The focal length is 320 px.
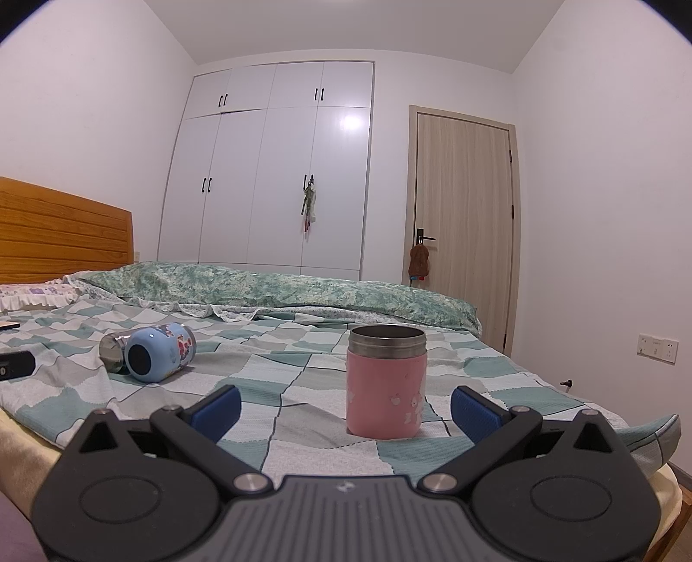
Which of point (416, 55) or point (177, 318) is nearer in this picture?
point (177, 318)

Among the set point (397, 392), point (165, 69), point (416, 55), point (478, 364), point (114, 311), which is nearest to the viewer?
point (397, 392)

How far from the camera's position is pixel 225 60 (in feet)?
7.35

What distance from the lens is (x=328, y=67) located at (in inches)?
87.18

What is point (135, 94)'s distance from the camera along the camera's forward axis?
1.60m

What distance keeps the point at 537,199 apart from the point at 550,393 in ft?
7.14

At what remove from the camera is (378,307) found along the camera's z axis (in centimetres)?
112.2

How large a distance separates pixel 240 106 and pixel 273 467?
2.93m

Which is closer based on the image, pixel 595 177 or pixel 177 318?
pixel 177 318

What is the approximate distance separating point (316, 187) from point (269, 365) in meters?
2.03

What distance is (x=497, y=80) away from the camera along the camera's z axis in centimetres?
214.5

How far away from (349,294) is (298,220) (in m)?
1.37

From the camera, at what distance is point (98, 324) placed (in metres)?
0.73

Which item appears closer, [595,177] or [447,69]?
[595,177]

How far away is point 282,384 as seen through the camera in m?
0.47

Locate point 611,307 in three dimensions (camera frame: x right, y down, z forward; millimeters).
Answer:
(1336, -21, 1234)

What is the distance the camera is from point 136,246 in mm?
2100

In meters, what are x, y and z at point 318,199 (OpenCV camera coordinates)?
(-0.230, -0.834, 2.308)

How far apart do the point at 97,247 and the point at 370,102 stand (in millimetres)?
2296

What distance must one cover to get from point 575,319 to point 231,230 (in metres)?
2.49

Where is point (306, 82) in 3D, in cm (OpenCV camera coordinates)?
(-35.9, -195.7, 223.4)

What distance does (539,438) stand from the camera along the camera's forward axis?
77 mm

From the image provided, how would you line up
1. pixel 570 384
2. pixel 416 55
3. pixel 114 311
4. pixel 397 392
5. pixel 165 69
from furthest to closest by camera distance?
1. pixel 416 55
2. pixel 165 69
3. pixel 570 384
4. pixel 114 311
5. pixel 397 392
